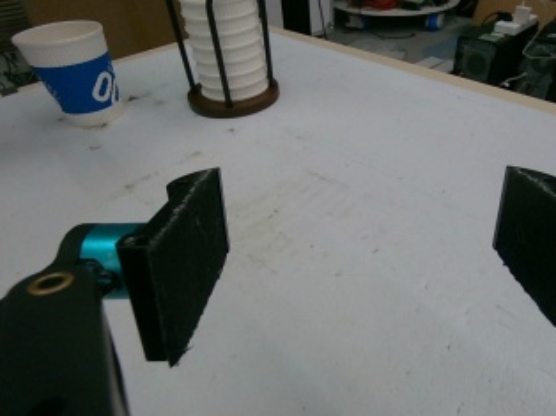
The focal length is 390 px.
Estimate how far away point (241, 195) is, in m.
0.318
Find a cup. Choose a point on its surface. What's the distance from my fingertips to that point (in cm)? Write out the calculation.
Where the fingertips would meet: pixel (361, 234), depth ≈ 11.2 cm
Cup: pixel (61, 46), depth ≈ 36.4 cm
Forward = object depth − fingertip depth = 36.4 − 11.2 = 25.2 cm
Right of the fingertips ≈ -26.7 cm
Down from the fingertips ≈ -16.4 cm
Distance = √(forward² + right² + down²) = √(25.2² + (-26.7)² + (-16.4)²) = 40.2 cm
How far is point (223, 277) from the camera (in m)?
0.252
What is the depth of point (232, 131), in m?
0.401
